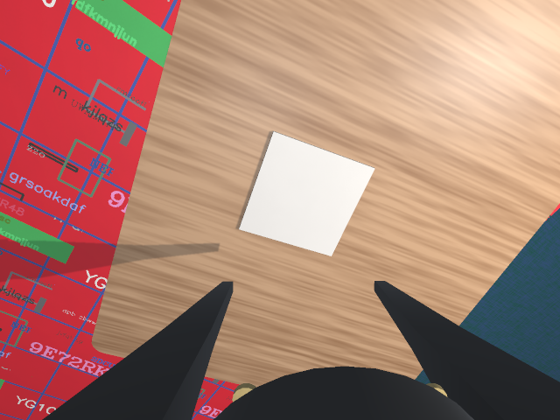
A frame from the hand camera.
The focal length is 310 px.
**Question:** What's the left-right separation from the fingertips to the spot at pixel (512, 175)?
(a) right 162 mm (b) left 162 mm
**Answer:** a

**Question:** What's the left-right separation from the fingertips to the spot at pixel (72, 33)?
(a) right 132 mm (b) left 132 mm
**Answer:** b

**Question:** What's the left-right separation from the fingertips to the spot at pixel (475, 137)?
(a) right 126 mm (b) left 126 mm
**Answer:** a

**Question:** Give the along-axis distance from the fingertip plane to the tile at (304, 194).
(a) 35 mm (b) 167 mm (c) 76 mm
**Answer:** c

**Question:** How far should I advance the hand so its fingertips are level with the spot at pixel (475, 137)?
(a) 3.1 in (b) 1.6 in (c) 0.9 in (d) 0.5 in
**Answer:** a

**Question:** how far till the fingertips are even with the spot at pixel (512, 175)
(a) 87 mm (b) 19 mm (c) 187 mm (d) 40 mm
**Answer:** a

